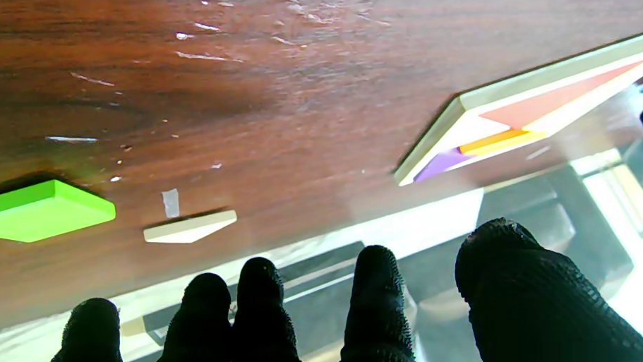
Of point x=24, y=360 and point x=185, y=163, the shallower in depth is point x=185, y=163.
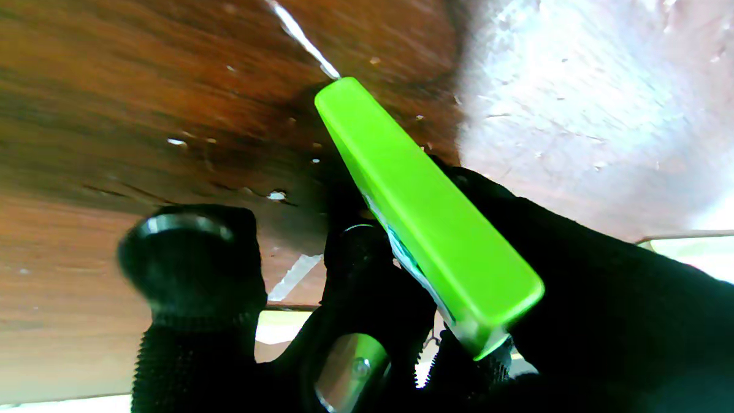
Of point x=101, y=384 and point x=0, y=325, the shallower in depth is point x=0, y=325.
